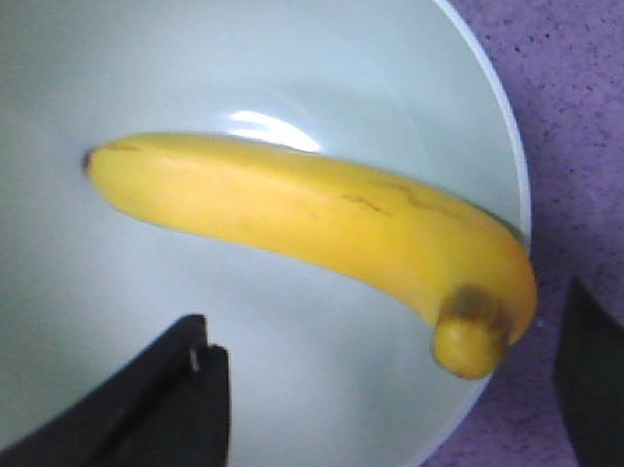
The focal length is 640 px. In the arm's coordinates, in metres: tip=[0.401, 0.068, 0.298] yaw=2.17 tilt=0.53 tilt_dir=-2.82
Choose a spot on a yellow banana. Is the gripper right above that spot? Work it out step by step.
Yellow banana: pixel (375, 226)
Where the gripper would land: (332, 315)
Offset right in the picture: about 0.010 m
Offset up in the picture: about 0.033 m
Picture right, in the arm's axes = (cos(yaw), sin(yaw)) = (cos(2.17), sin(2.17)) = (-0.564, 0.826)
Picture up, in the arm's axes = (-sin(yaw), cos(yaw)) = (-0.826, -0.564)
Move = offset right * picture right + offset up * picture up = 0.010 * (-0.564, 0.826) + 0.033 * (-0.826, -0.564) = (-0.033, -0.010) m
New position = tip + move = (0.401, 0.068) + (-0.033, -0.010) = (0.368, 0.058) m
Distance to move = sqrt((-0.033)^2 + (-0.010)^2) = 0.034 m
Lined up (within 0.02 m)? 0.034 >= 0.02, so no
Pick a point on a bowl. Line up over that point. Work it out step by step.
Bowl: pixel (214, 9)
Where the gripper would land: (332, 315)
Offset right in the picture: about -0.047 m
Offset up in the picture: about 0.119 m
Picture right, in the arm's axes = (cos(yaw), sin(yaw)) = (cos(2.17), sin(2.17)) = (-0.564, 0.826)
Picture up, in the arm's axes = (-sin(yaw), cos(yaw)) = (-0.826, -0.564)
Move = offset right * picture right + offset up * picture up = -0.047 * (-0.564, 0.826) + 0.119 * (-0.826, -0.564) = (-0.072, -0.106) m
New position = tip + move = (0.401, 0.068) + (-0.072, -0.106) = (0.329, -0.038) m
Distance to move = sqrt((-0.072)^2 + (-0.106)^2) = 0.128 m
Already lined up (within 0.02 m)? 0.128 >= 0.02, so no
